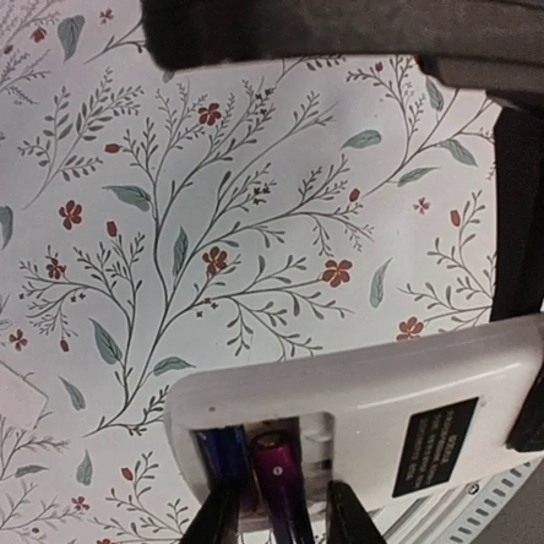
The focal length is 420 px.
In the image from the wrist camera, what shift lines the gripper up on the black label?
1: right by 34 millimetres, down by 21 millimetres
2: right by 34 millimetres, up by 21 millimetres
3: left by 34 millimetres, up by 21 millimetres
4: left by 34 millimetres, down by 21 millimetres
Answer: 2
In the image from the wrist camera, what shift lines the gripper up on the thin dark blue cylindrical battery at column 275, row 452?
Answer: Left by 2 millimetres, up by 19 millimetres.
